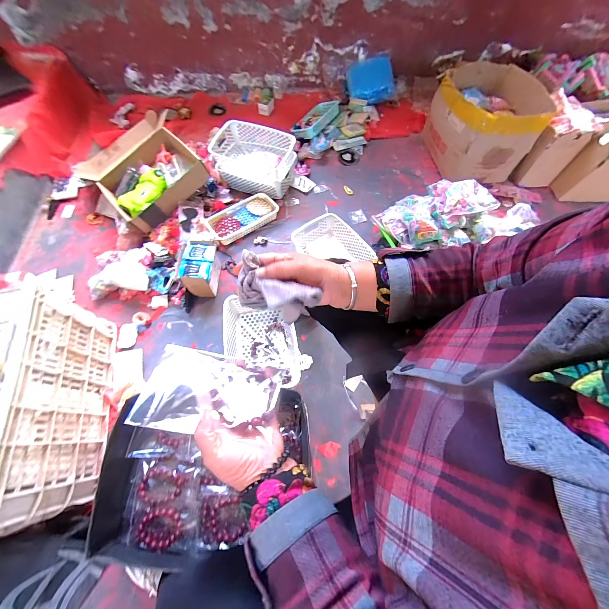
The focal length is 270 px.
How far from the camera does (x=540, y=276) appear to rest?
204 mm

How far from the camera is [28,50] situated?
4.131ft

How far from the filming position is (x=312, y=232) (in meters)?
0.974

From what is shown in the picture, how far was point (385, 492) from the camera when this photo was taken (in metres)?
0.222

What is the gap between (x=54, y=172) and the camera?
1133 millimetres

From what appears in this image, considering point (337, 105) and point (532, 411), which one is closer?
point (532, 411)

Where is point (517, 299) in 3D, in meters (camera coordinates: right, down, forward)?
(0.166, -0.004, 0.206)

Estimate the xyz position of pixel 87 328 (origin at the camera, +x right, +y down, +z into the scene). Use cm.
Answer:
(-59.7, 6.5, 73.1)

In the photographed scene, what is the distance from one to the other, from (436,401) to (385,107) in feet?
5.433

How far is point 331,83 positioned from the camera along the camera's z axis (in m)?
1.462

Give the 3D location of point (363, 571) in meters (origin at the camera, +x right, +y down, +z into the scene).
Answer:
(0.055, 0.248, 0.247)

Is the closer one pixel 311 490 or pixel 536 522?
pixel 536 522

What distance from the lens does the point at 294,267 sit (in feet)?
1.102

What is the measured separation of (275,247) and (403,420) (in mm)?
855

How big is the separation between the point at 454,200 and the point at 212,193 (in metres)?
0.884

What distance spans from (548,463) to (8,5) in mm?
2188

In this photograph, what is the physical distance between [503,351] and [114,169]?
129.5cm

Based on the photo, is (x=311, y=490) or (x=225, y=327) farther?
(x=225, y=327)

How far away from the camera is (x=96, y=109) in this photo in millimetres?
1382

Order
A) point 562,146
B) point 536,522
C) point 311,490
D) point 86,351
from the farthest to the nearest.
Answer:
point 562,146 → point 86,351 → point 311,490 → point 536,522

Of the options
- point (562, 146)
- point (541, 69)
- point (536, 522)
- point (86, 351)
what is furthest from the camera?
point (541, 69)

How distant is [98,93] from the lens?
140.0cm

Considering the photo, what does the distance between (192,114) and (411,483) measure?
1791mm
